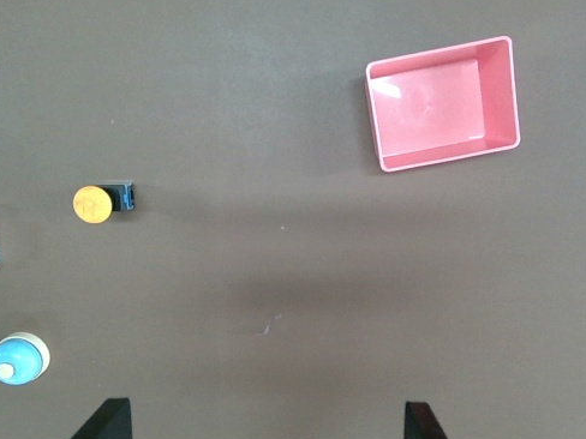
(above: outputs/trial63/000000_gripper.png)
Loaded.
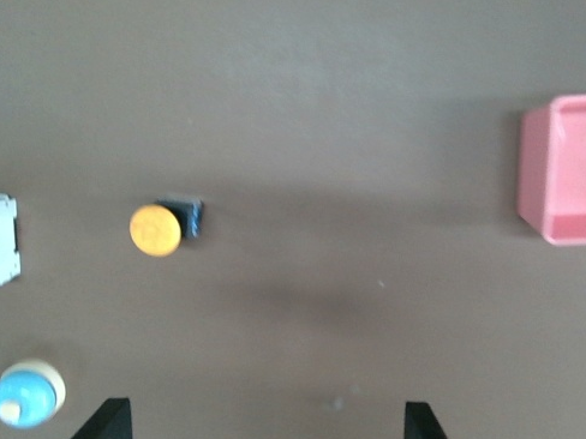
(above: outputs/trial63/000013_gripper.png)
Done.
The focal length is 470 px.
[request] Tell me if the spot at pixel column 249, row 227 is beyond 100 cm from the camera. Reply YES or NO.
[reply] NO
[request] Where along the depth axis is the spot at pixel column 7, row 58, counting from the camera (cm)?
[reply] 42 cm
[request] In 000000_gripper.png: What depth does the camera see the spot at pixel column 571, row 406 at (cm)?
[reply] 60 cm
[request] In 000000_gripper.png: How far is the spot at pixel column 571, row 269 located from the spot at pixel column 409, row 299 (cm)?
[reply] 20 cm
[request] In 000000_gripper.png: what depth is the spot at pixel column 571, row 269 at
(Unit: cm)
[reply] 57 cm
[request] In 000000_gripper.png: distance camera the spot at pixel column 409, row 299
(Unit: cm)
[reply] 58 cm
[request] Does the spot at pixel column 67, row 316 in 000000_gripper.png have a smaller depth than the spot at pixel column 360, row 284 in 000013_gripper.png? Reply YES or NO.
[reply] NO
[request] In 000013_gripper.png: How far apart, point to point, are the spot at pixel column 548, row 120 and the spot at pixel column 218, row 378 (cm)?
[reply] 37 cm
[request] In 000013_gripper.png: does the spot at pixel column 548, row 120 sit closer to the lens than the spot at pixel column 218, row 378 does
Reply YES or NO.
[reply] YES
